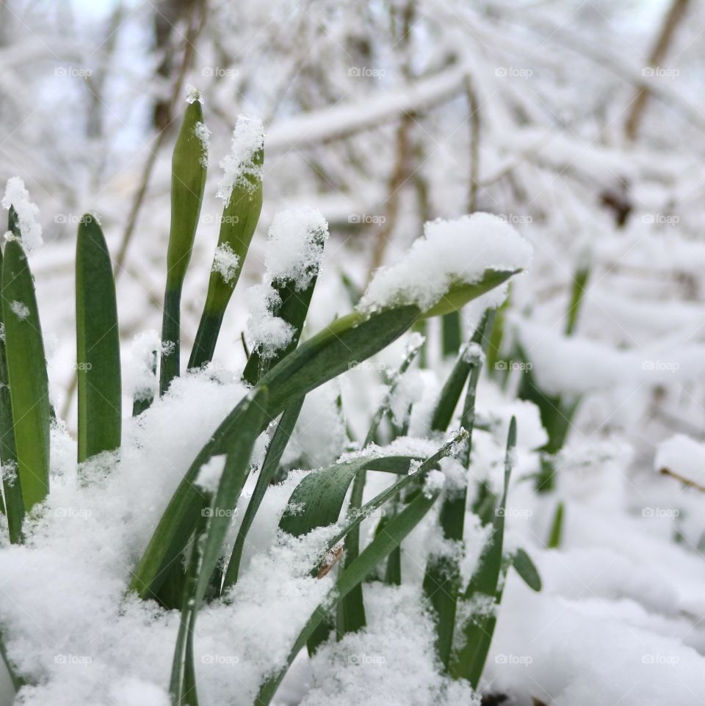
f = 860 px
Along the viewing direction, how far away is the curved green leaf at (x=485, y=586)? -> Around 34 cm.
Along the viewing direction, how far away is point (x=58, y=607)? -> Around 28 cm.
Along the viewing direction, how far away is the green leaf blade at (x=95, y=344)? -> Around 29 cm.
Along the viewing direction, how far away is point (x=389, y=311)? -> Around 25 cm.
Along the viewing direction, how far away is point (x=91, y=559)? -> Around 29 cm.
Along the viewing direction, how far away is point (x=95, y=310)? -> Around 29 cm.
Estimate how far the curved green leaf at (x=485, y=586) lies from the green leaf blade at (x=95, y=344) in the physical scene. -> Around 17 cm.
